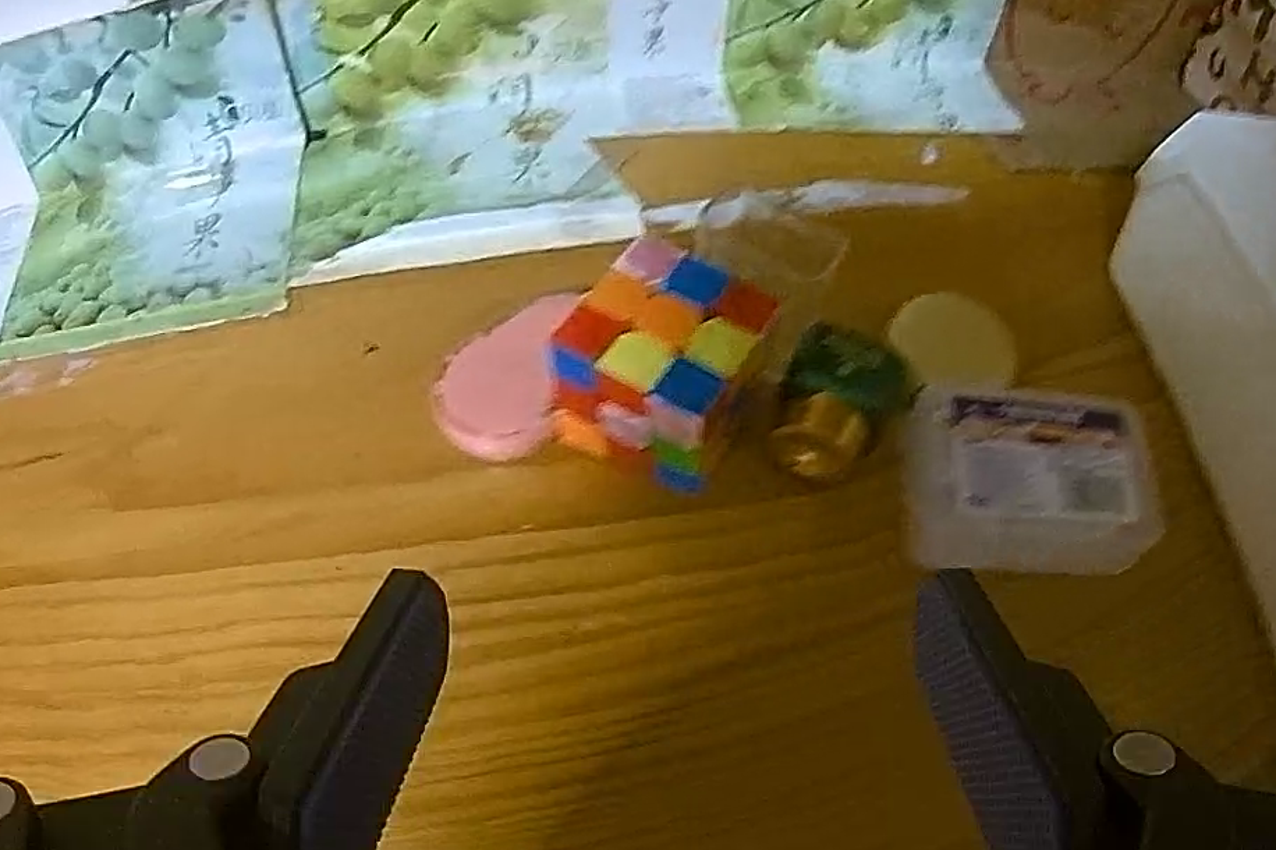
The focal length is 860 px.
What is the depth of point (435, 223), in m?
0.350
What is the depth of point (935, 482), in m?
0.263
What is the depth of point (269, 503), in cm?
27.8
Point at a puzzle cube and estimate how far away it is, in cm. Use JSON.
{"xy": [658, 353], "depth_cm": 25.8}
